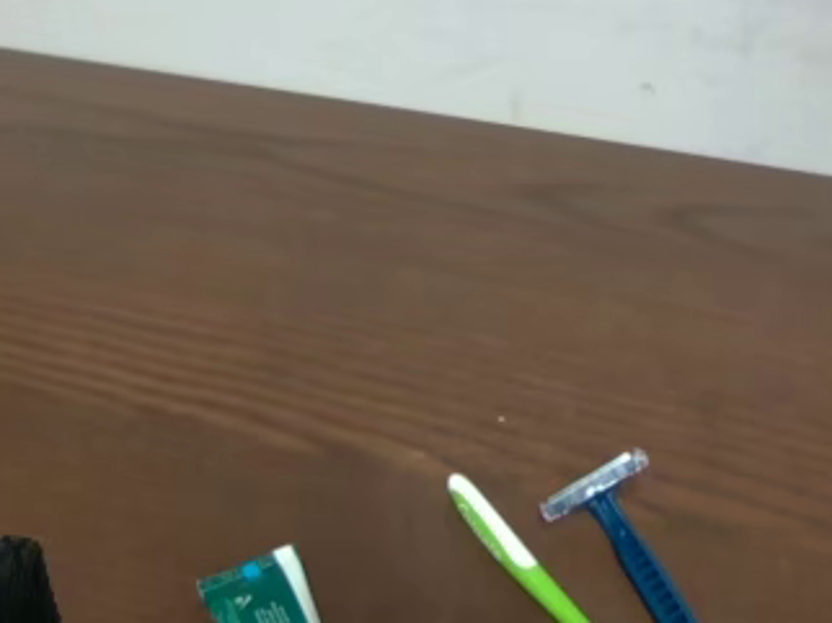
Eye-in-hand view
What lateral direction should the gripper take to retreat from the green toothpaste tube?
right

Should the gripper be moved down or up in the picture so that it moves toward the green toothpaste tube?
down

Is the gripper's fingertip position past the green toothpaste tube after moving 300 mm forward? Reply YES or NO.
YES

